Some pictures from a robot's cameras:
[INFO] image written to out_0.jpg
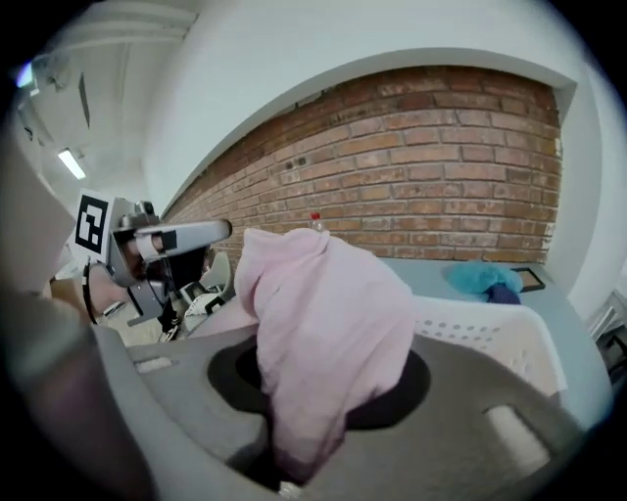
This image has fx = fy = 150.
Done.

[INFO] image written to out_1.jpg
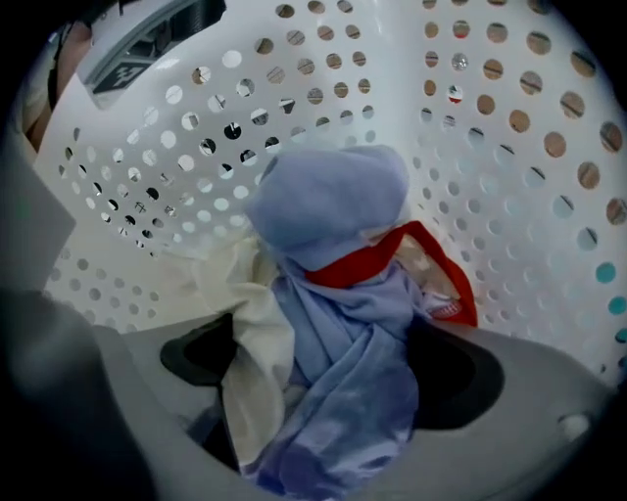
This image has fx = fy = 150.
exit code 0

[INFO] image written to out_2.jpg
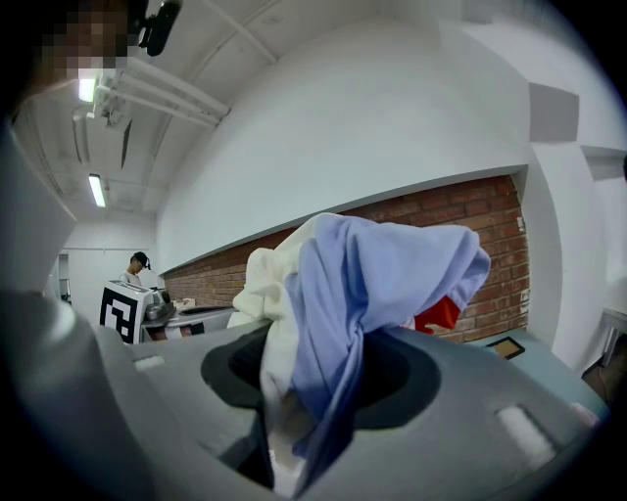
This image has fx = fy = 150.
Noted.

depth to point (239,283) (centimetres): 105.8
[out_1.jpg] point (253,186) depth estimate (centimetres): 8.9
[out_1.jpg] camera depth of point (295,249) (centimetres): 9.7
